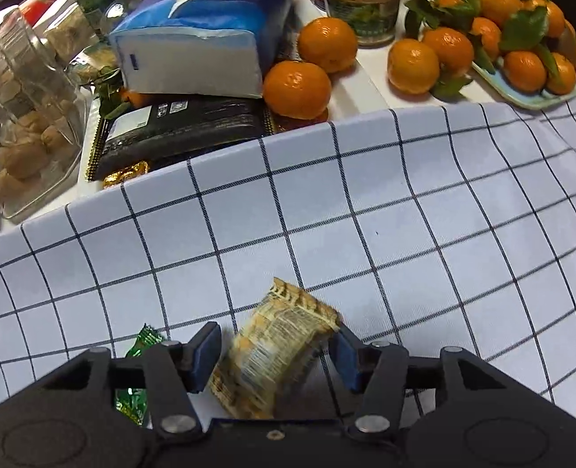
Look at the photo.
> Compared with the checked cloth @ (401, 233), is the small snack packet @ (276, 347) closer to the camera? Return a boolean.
true
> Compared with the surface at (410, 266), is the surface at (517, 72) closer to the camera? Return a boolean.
false
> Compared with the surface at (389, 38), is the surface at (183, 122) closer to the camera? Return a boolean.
true
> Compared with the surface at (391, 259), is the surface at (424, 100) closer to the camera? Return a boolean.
false
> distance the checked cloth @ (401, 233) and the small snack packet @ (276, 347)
0.100 m
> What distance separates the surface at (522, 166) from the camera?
0.190 m
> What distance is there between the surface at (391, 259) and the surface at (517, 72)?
0.203 m
